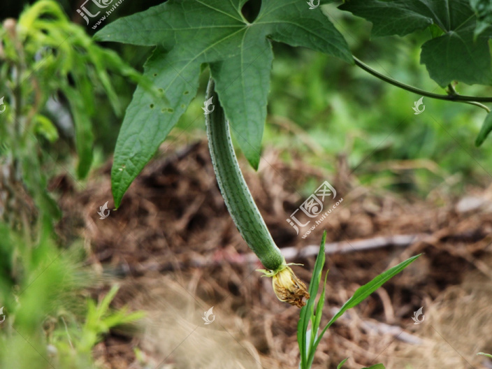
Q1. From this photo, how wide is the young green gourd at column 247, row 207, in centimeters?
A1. I'd say 2.1 centimeters.

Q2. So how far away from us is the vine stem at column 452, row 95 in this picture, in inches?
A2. About 25.7 inches.

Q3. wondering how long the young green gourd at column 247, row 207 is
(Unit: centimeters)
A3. Somewhere around 19.8 centimeters.

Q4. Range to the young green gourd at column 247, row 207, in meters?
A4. Close to 0.620 meters.

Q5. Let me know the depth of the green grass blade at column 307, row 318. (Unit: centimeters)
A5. 61.8 centimeters or so.

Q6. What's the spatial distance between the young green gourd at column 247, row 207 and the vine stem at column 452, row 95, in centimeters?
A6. It comes to 20.5 centimeters.

